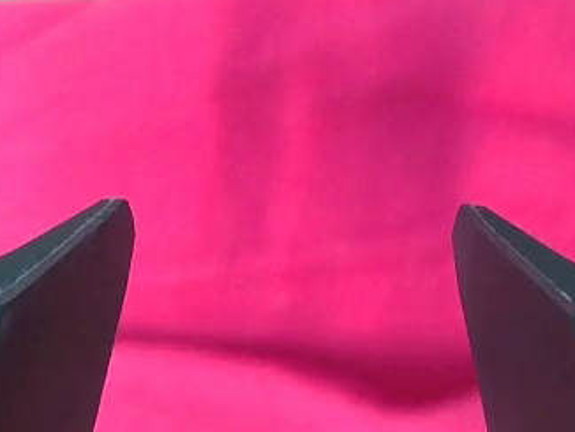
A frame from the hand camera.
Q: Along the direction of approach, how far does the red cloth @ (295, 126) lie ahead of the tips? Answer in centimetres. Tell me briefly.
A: The along-axis distance from the fingertips to the red cloth @ (295, 126) works out to 6.0 cm.
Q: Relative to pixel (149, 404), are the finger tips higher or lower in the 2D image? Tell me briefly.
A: The finger tips are higher in the 2D image.
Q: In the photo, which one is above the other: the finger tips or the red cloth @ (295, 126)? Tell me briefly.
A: In the photo, the red cloth @ (295, 126) is above the finger tips.
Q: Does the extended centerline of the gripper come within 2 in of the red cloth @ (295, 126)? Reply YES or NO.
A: YES
